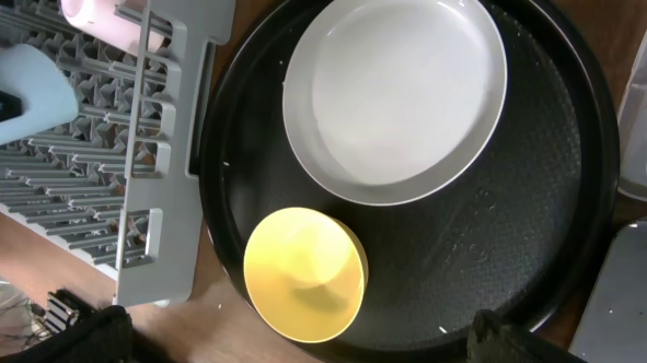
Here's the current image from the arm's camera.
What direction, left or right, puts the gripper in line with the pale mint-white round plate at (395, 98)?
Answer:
right
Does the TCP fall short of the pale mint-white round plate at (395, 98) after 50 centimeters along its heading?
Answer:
No.
